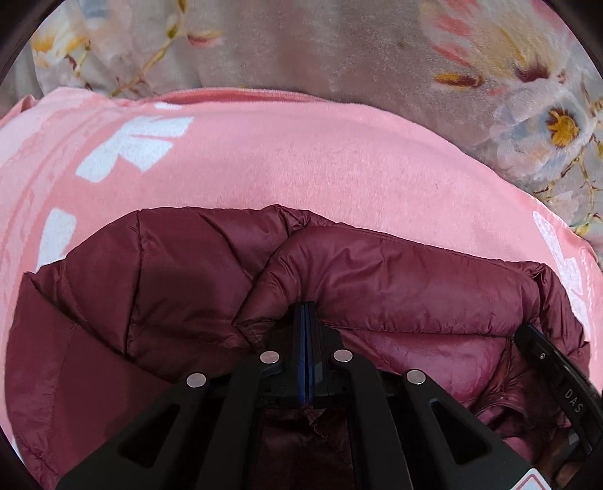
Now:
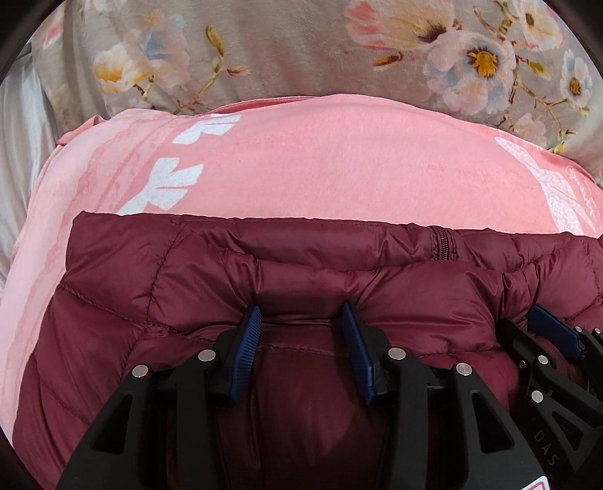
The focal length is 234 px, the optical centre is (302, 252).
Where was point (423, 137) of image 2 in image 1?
[485, 240]
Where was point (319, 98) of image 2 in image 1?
[331, 106]
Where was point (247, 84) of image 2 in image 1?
[216, 62]
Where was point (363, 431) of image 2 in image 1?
on the gripper
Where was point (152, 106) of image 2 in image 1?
[86, 84]
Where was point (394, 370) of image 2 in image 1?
on the gripper
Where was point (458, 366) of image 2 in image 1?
on the gripper
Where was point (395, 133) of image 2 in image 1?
[453, 228]
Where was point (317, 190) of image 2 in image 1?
hidden
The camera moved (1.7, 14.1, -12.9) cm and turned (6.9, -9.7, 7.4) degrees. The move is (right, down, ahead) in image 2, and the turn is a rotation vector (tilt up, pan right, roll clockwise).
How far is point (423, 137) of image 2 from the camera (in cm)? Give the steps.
Match in image 1: (485, 240)
Lens distortion: too large to triangulate
Depth ≈ 25.8 cm
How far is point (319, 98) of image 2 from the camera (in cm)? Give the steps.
Match in image 1: (331, 106)
Lens distortion: too large to triangulate
Depth ≈ 34.7 cm
